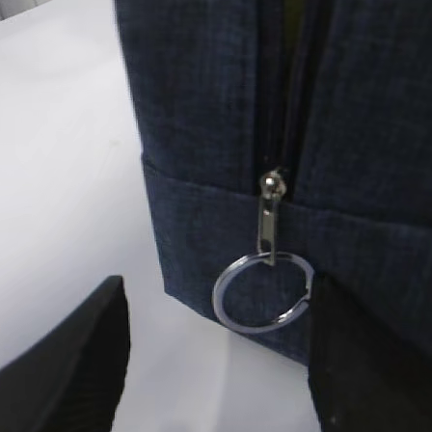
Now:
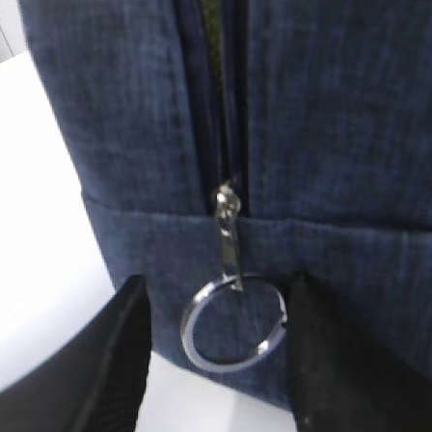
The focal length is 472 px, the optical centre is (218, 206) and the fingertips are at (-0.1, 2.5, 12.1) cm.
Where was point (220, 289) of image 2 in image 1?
[254, 261]
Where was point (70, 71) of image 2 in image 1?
[151, 52]
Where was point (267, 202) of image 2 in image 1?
[311, 193]
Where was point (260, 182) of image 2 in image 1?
[309, 174]
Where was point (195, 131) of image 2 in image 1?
[256, 116]
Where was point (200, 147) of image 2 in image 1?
[258, 131]
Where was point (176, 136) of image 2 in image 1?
[238, 118]
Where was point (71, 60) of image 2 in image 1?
[154, 42]
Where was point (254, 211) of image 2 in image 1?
[297, 198]
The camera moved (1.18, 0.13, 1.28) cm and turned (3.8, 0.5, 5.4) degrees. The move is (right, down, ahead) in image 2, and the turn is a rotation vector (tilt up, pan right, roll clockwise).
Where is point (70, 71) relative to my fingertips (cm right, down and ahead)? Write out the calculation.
Match in image 1: (151, 52)
Lens distortion: small
Corrected for the turn = (151, 52) rotated by (-3.8, -0.5, -5.4) degrees = (136, 93)
Shift in x = 136 − 70 = 66 px
Pixels from centre = 136 − 218 = -82 px
Depth = (focal length × move right − pixels from centre × move ahead) ÷ shift = (472 × 1.18 − (-82) × 1.28) ÷ 66 = (556.96 − (-104.96)) ÷ 66 = 661.92 ÷ 66 = 10.0 cm
Right of the camera = (x − centre x) × depth ÷ focal length = (70 − 218) × 10.0 ÷ 472 = -3.1 cm
Down from the camera = (y − centre y) × depth ÷ focal length = (71 − 206) × 10.0 ÷ 472 = -2.9 cm
Offset = (right, down, depth) − fingertips = (-3.1, -2.9, 10.0) − (-0.1, 2.5, 12.1) = (-3.0, -5.4, -2.1) cm
Would closing now pinch that exact spot? no
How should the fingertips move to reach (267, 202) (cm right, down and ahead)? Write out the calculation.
Match in image 1: (311, 193)
Lens distortion: small
Corrected for the turn = (311, 193) rotated by (-3.8, -0.5, -5.4) degrees = (307, 216)
Shift in x = 307 − 267 = 40 px
Pixels from centre = 307 − 218 = 89 px
Depth = (focal length × move right − pixels from centre × move ahead) ÷ shift = (472 × 1.18 − 89 × 1.28) ÷ 40 = (556.96 − 113.92) ÷ 40 = 443.04 ÷ 40 = 11.1 cm
Right of the camera = (x − centre x) × depth ÷ focal length = (267 − 218) × 11.1 ÷ 472 = 1.2 cm
Down from the camera = (y − centre y) × depth ÷ focal length = (202 − 206) × 11.1 ÷ 472 = -0.1 cm
Offset = (right, down, depth) − fingertips = (1.2, -0.1, 11.1) − (-0.1, 2.5, 12.1) = (1.3, -2.6, -1.0) cm
Would closing now pinch that exact spot? no
